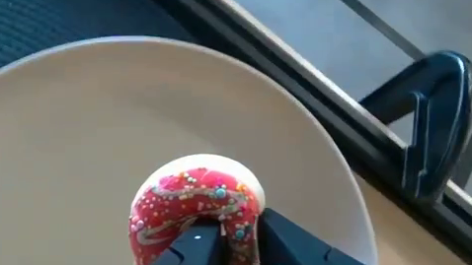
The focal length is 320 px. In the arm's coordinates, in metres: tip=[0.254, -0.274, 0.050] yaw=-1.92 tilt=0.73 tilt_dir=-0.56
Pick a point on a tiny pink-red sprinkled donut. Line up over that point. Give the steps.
Tiny pink-red sprinkled donut: at (198, 219)
Spot straight below the gripper: (243, 219)
Error right in the image ~ -0.017 m
Error up in the image ~ -0.003 m
Image right, in the arm's axes = (cos(yaw), sin(yaw)) = (cos(-1.92), sin(-1.92)) = (-0.342, -0.940)
Image up, in the arm's axes = (-sin(yaw), cos(yaw)) = (0.940, -0.342)
Move = error right * image right + error up * image up = -0.017 * (-0.342, -0.940) + (-0.003) * (0.940, -0.342) = (0.003, 0.017) m
New position = tip + move = (0.254, -0.274) + (0.003, 0.017) = (0.257, -0.257) m
Length of the move = sqrt(0.003**2 + 0.017**2) = 0.017 m
Lined up before the move (within 0.02 m)? 0.017 < 0.02, so yes
